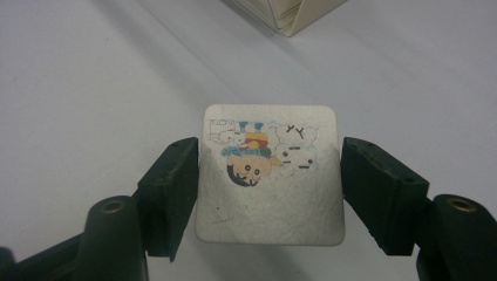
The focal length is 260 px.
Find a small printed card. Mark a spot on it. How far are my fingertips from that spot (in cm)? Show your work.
Where the fingertips would meet: at (268, 155), depth ≈ 11.2 cm
Small printed card: at (270, 201), depth ≈ 8.5 cm
Ahead = object depth - fingertip depth = 8.5 - 11.2 = -2.7 cm
Right of the fingertips ≈ -0.1 cm
Down from the fingertips ≈ 1.4 cm
Total distance = √(ahead² + right² + down²) = √((-2.7)² + (-0.1)² + 1.4²) = 3.0 cm
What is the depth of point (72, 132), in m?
0.171
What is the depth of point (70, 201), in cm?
15.1
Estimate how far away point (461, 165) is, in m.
0.182
